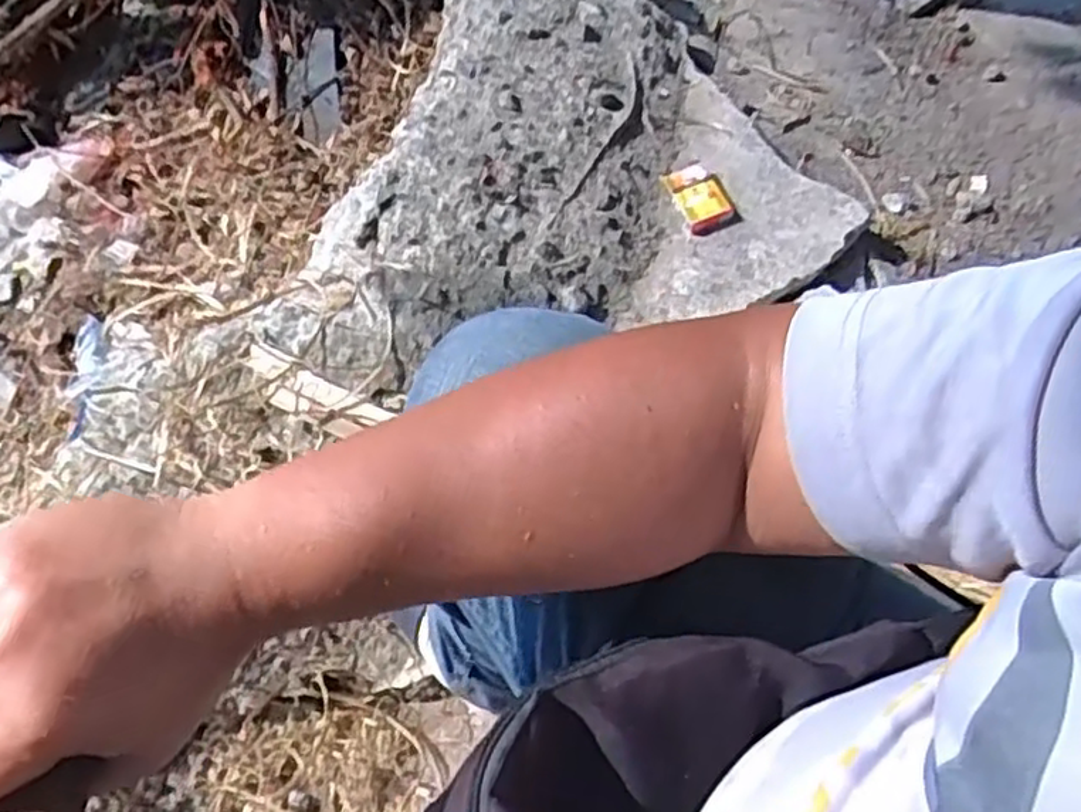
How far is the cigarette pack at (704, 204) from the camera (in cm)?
102.3
